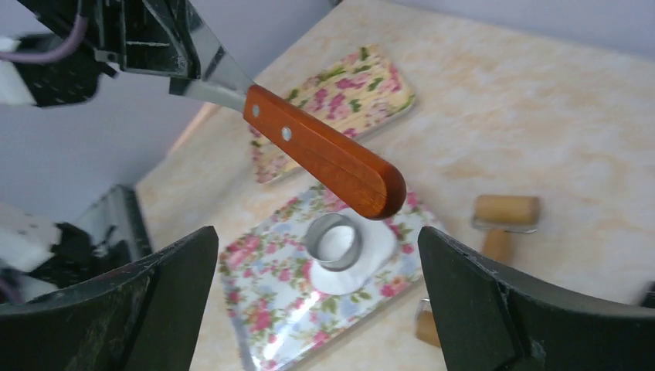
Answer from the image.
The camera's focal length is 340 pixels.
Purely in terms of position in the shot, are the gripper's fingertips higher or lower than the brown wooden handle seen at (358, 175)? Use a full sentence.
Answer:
In the shot, the gripper's fingertips appear lower than the brown wooden handle seen at (358, 175).
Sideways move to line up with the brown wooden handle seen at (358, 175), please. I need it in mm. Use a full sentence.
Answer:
The off-center distance of the brown wooden handle seen at (358, 175) from the gripper centerline is 17 mm right.
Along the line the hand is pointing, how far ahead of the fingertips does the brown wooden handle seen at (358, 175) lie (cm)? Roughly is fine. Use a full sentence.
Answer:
Only counting the approach direction, the brown wooden handle seen at (358, 175) is forward of the fingertip plane by 2 cm.
